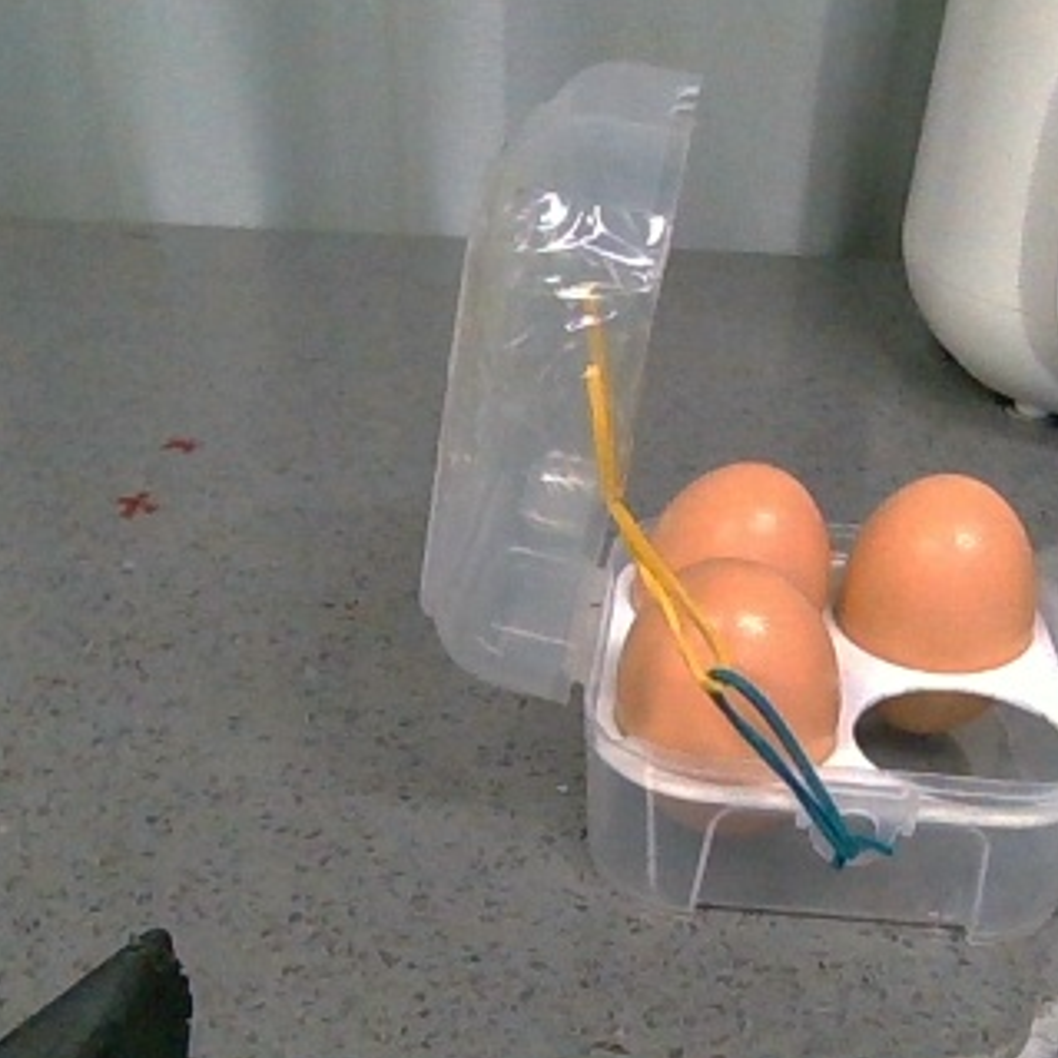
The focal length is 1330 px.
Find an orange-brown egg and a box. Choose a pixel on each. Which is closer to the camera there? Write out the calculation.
Orange-brown egg: at (747, 509), depth ≈ 26.7 cm
Box: at (983, 814), depth ≈ 22.6 cm
Compare the depths: 22.6 < 26.7
Closer to the camera: box
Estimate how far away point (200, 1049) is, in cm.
21.7
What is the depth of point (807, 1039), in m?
0.226
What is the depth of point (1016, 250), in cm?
44.1
